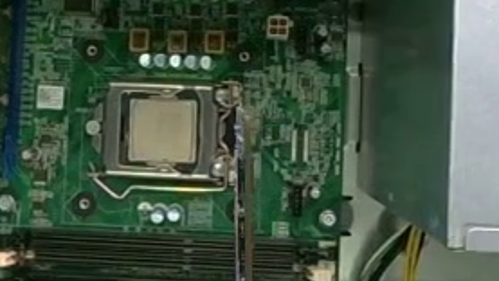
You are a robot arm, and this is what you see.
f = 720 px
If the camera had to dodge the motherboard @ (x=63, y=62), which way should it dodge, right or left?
Right
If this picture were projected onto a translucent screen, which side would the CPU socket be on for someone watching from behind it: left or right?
Right
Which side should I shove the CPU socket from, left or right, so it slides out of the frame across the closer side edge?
Right
